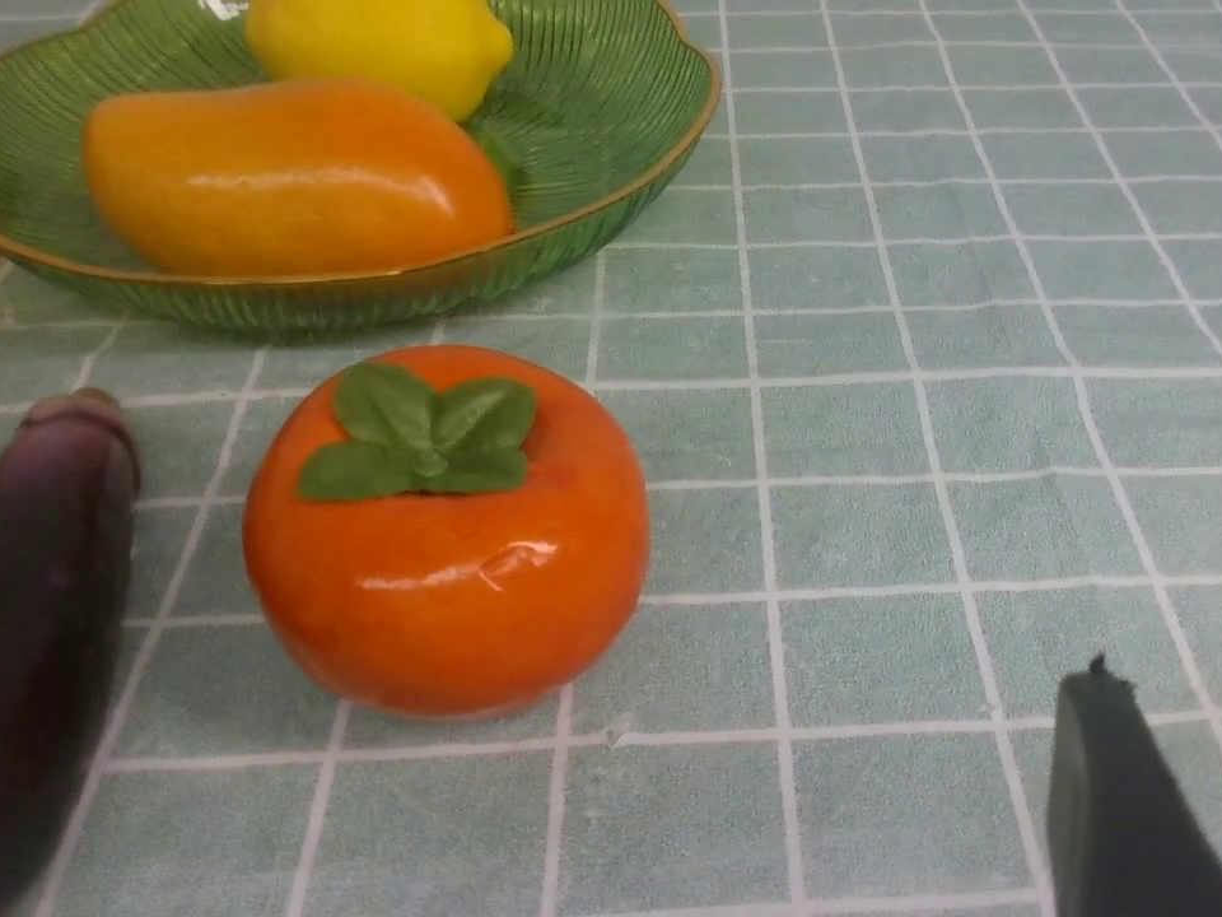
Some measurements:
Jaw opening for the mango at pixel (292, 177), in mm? 58 mm
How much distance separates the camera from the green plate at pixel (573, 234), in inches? 13.4 in
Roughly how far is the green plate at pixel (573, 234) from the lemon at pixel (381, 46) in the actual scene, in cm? 13.1 cm
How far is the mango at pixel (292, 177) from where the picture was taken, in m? 0.324 m
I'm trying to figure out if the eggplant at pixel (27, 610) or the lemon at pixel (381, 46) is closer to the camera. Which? the eggplant
